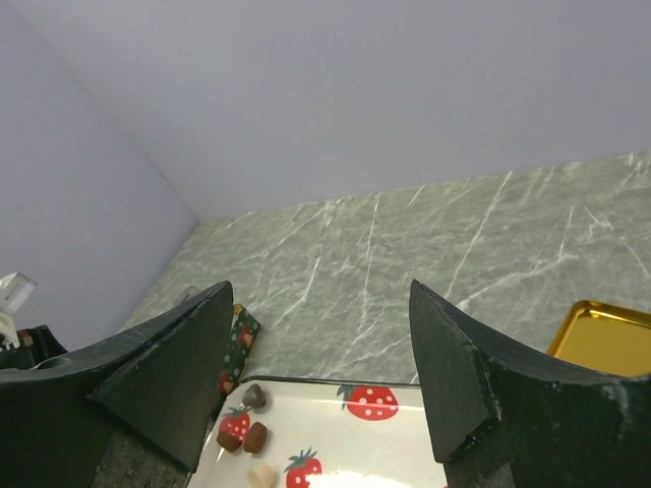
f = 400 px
The gold tin at (x=602, y=336) stays where it is. Does the strawberry tray at (x=338, y=434) need to move up or down in the image to get there?

Up.

In image coordinates, is the gold tin at (x=602, y=336) located right or left of the strawberry tray at (x=338, y=434)?

Right.

